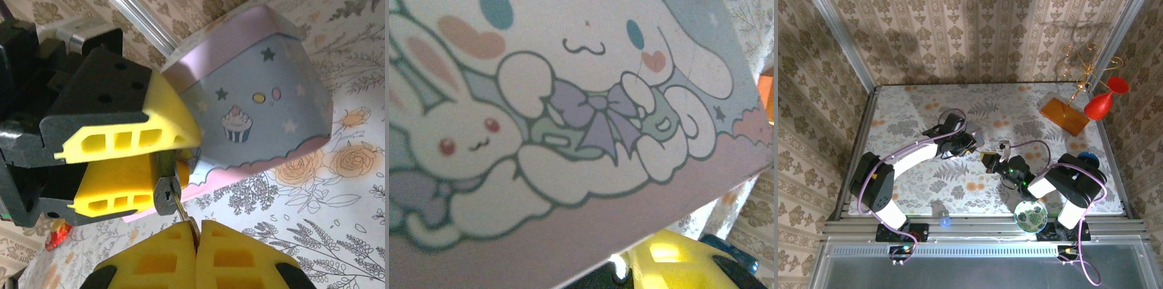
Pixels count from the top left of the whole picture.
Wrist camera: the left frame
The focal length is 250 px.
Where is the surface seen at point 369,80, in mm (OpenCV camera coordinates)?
(145, -52, 205)

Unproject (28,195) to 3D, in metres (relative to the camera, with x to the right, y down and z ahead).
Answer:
(-0.077, 0.024, 0.118)

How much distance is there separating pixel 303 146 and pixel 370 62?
0.498 feet

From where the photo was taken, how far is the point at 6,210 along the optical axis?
118 millimetres

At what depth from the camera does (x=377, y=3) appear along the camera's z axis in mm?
252

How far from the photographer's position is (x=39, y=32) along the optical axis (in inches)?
5.59

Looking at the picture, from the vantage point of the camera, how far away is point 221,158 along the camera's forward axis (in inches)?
5.68

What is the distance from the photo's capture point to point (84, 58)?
0.425 feet

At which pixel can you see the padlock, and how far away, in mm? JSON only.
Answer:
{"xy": [165, 196], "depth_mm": 119}

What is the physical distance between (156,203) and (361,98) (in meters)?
0.183

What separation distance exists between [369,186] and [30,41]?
0.202 m

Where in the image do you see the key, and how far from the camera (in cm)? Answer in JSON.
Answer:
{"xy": [186, 219], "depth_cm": 9.4}

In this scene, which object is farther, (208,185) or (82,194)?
(208,185)

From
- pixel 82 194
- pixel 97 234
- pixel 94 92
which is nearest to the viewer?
pixel 94 92

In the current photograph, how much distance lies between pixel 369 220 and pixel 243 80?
0.371ft

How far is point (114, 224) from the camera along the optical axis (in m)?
0.366

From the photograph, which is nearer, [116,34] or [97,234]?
[116,34]

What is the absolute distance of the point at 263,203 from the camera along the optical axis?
0.208 metres

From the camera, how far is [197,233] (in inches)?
3.20
